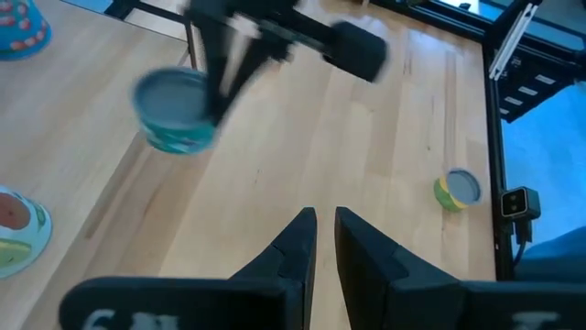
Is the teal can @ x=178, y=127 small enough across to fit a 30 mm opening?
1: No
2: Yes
1
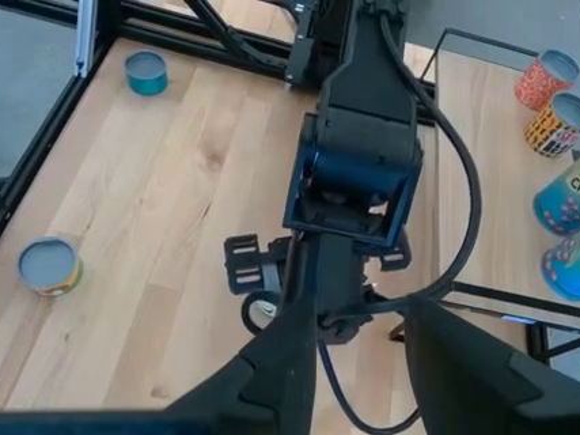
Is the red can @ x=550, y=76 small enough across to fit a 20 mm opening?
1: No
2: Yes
1
